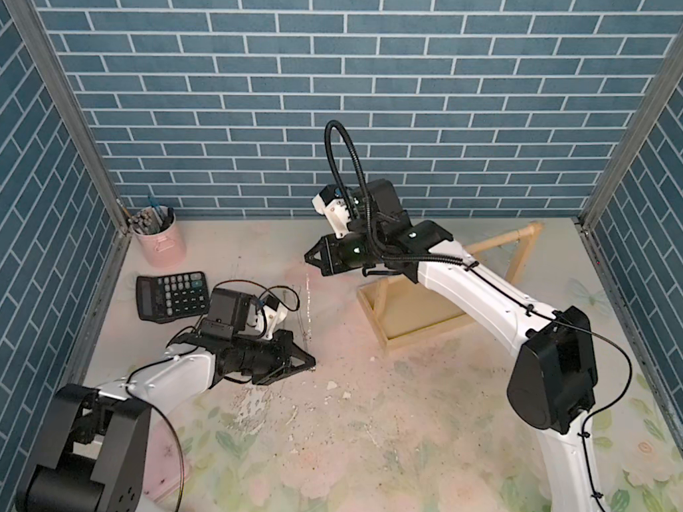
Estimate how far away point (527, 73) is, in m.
0.97
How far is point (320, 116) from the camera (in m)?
1.04
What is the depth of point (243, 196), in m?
1.22
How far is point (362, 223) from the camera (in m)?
0.74
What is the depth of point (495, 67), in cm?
95.9
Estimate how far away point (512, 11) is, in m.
0.88
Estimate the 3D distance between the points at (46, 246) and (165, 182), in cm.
32.2
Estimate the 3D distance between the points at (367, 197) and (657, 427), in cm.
70.7
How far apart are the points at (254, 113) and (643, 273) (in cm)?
91.4
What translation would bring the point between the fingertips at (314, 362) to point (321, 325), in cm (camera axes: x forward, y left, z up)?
16.6, -0.6, 4.7
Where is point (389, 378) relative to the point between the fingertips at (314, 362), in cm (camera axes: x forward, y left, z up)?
8.7, -14.4, -4.9
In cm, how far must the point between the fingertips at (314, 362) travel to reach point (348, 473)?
19.7
